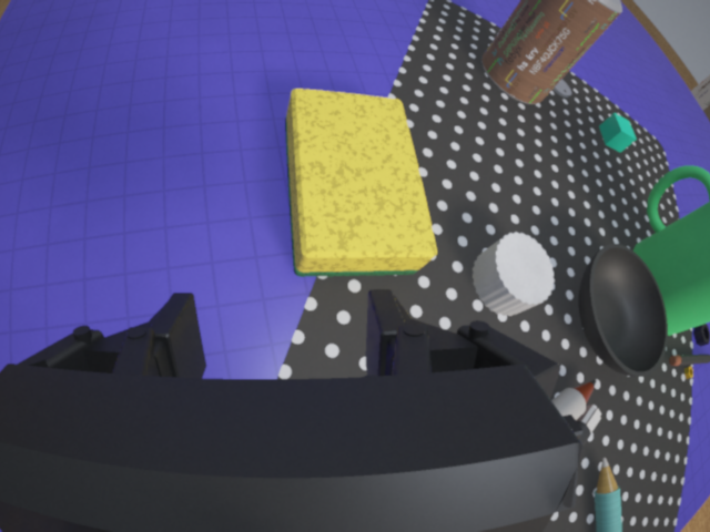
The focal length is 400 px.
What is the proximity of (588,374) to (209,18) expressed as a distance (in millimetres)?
362

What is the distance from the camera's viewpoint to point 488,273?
20.8 centimetres

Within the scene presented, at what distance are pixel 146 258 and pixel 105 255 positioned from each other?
0.022m

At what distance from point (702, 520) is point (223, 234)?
207.3 cm

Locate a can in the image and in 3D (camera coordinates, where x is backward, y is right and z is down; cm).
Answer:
(545, 44), at (-24.4, 14.2, -16.3)

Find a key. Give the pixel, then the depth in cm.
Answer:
[563, 89], 33.5 cm

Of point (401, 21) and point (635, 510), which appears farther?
point (401, 21)

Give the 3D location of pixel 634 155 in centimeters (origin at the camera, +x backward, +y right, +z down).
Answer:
(-34.3, 29.4, -11.5)

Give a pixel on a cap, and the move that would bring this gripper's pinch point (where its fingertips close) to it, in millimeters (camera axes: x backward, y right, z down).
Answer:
(513,275), offset (-94, 104, -13)

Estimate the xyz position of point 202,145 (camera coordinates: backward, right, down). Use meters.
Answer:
(-0.205, -0.084, -0.067)

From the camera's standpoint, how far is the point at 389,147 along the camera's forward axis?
0.204m

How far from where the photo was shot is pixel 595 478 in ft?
0.653

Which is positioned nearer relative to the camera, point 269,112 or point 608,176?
point 269,112

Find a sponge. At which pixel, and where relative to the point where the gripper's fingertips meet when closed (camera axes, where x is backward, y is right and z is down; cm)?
(354, 187), offset (-8.0, 2.0, -5.5)

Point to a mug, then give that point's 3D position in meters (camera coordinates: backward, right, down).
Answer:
(709,254), at (-0.201, 0.244, -0.008)

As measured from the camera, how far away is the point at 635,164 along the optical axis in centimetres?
33.6

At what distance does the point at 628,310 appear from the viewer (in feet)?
0.812

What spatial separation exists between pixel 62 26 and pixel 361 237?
28.2 centimetres

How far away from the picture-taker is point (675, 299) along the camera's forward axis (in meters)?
0.233

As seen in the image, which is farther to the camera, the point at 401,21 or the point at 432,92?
the point at 401,21

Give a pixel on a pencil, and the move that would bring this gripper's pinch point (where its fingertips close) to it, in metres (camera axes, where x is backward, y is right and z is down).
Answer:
(690, 359), offset (-0.145, 0.307, 0.061)

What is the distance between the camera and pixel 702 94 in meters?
1.348

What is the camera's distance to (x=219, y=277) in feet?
0.600
